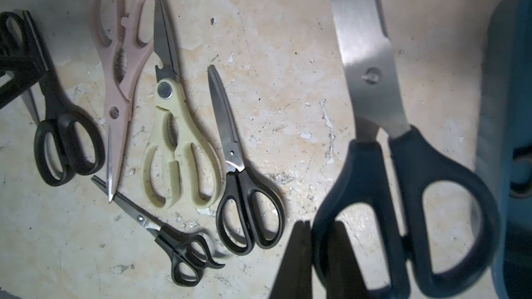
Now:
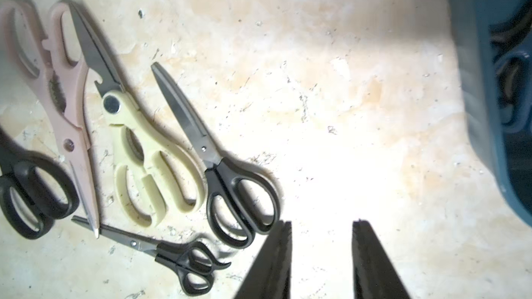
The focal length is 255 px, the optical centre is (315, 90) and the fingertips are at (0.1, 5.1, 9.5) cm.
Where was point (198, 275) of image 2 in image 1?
[190, 267]
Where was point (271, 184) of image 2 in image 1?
[281, 203]
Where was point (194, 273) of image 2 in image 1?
[186, 263]
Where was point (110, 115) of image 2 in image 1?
[160, 98]
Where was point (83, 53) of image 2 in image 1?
[154, 38]
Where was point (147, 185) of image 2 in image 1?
[172, 170]
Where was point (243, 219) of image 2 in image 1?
[248, 228]
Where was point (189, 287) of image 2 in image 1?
[177, 276]
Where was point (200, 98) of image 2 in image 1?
[241, 108]
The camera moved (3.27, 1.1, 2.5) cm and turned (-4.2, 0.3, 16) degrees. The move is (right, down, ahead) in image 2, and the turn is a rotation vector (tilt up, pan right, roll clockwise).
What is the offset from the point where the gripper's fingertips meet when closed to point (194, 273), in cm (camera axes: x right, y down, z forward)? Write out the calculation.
In image 1: (186, 263)
Lens distortion: small
Corrected for the turn = (186, 263) rotated by (4.2, -0.3, -16) degrees = (238, 265)
Shift in x = 238 - 194 = 44 px
Pixels from centre = 238 - 315 = -77 px
Depth = (focal length · move right - pixels from centre · move ahead) / shift = (255 · 3.27 - (-77) · 2.5) / 44 = (833.85 - (-192.5)) / 44 = 1026.35 / 44 = 23.3 cm
Right of the camera ≈ -11.2 cm
Down from the camera ≈ 15.6 cm
From the fingertips = (right, down, depth) - fingertips = (-11.2, 15.6, 23.3) - (0.1, 5.1, 9.5) = (-11.3, 10.5, 13.8) cm
Would the fingertips close on that exact spot? no
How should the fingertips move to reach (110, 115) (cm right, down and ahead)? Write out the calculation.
In image 1: (160, 98)
Lens distortion: small
Corrected for the turn = (160, 98) rotated by (4.2, -0.3, -16) degrees = (165, 122)
Shift in x = 165 - 110 = 55 px
Pixels from centre = 165 - 315 = -150 px
Depth = (focal length · move right - pixels from centre · move ahead) / shift = (255 · 3.27 - (-150) · 2.5) / 55 = (833.85 - (-375)) / 55 = 1208.85 / 55 = 22.0 cm
Right of the camera ≈ -17.8 cm
Down from the camera ≈ 2.0 cm
From the fingertips = (right, down, depth) - fingertips = (-17.8, 2.0, 22.0) - (0.1, 5.1, 9.5) = (-17.9, -3.1, 12.5) cm
Would the fingertips close on that exact spot? no
